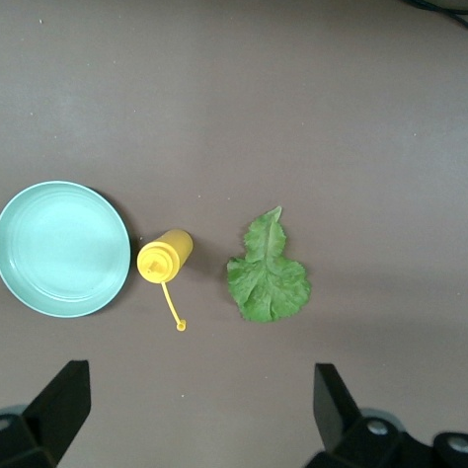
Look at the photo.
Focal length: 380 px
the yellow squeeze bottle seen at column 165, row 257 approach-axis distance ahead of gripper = 25 centimetres
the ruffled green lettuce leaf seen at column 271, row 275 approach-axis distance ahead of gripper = 39 centimetres
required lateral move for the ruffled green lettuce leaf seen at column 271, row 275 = Right
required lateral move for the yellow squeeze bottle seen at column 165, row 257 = Left
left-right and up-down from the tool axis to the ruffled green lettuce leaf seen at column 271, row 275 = Right 7 centimetres, down 5 centimetres
